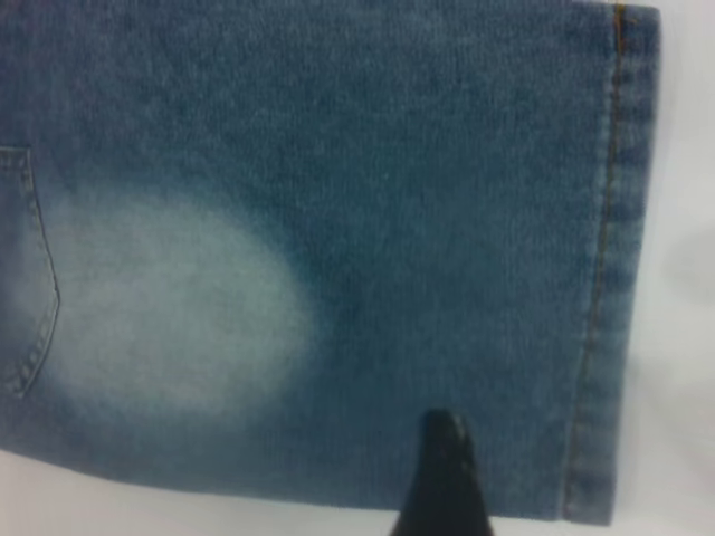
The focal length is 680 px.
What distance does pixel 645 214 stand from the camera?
0.857 feet

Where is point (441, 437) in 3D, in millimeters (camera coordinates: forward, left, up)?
(112, -15, -27)

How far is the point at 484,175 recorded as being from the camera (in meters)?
0.276

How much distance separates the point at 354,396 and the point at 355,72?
0.456 feet

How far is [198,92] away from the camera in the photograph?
0.312m

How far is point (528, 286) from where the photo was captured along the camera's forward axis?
0.886 ft

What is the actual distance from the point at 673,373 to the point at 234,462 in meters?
0.188

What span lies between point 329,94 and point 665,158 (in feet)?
0.450

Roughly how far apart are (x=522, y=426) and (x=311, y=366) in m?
0.091

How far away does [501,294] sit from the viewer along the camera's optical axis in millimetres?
273

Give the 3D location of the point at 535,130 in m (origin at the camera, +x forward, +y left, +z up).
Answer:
(0.271, -0.073, 0.057)

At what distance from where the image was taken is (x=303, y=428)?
0.298m

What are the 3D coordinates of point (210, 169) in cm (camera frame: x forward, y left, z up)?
(31.1, 6.4, 4.8)

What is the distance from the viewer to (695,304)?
257 mm

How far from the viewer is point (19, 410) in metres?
0.352

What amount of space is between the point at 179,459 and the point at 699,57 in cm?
27.6

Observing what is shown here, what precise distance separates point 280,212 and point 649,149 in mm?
151

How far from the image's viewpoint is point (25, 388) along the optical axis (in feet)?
1.147
